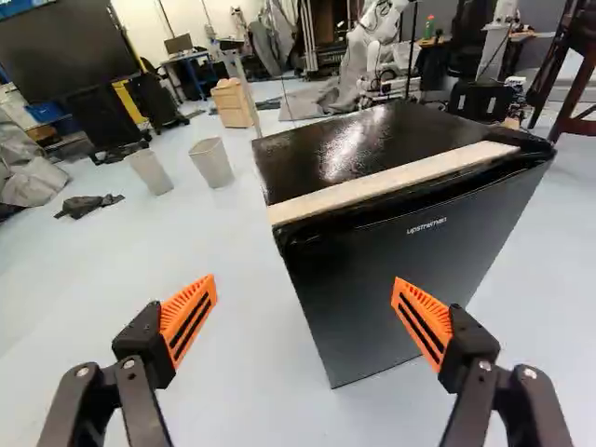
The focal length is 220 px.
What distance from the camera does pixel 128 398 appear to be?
0.288ft

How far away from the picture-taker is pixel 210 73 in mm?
5646

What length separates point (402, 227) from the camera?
348 millimetres

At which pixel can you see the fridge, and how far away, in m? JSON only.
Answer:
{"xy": [400, 269], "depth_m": 0.425}

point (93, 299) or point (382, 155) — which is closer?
point (382, 155)

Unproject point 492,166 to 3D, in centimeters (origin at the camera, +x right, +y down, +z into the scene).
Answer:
(29.4, -10.5, 34.9)

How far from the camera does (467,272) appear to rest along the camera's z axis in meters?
0.516

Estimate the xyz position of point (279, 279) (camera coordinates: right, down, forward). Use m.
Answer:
(-0.154, 0.267, 1.249)

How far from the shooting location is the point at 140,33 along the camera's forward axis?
481.5 cm

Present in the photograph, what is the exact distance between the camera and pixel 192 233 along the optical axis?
1724 millimetres

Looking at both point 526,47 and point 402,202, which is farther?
point 526,47

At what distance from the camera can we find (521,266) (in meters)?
1.055

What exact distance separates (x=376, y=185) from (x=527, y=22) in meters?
3.346

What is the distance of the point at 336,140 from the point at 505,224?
0.384 metres

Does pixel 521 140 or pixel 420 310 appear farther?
pixel 521 140

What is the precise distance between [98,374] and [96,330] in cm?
162.6

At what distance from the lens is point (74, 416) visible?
0.260ft

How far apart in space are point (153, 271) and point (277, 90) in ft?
17.371
